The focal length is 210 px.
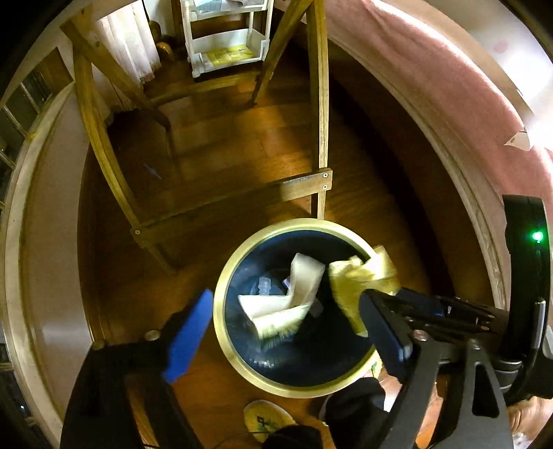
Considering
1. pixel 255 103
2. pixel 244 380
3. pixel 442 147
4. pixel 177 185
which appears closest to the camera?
pixel 442 147

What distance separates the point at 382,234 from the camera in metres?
0.589

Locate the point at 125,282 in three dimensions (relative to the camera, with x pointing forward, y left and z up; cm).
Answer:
(45.4, 43.2, -12.6)

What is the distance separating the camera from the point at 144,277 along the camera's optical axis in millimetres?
468

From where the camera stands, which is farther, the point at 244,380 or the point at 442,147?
the point at 244,380

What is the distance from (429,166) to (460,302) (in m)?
0.371

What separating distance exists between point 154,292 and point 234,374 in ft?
0.948

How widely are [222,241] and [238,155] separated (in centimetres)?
28.0

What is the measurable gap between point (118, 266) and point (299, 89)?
36.98 inches

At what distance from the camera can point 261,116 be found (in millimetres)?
682

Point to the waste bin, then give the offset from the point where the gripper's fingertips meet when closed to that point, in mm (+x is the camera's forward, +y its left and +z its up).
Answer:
[221, 332], offset (95, 73, -79)

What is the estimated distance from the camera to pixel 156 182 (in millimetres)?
563

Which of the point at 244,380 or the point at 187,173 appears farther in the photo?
the point at 187,173

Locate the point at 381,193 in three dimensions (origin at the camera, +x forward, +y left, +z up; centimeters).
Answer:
(63.3, -31.9, 13.6)

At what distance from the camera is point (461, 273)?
14.49 inches

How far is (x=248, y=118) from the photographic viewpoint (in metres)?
0.672

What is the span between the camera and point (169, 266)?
0.463 metres

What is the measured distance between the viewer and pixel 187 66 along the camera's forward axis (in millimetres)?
748
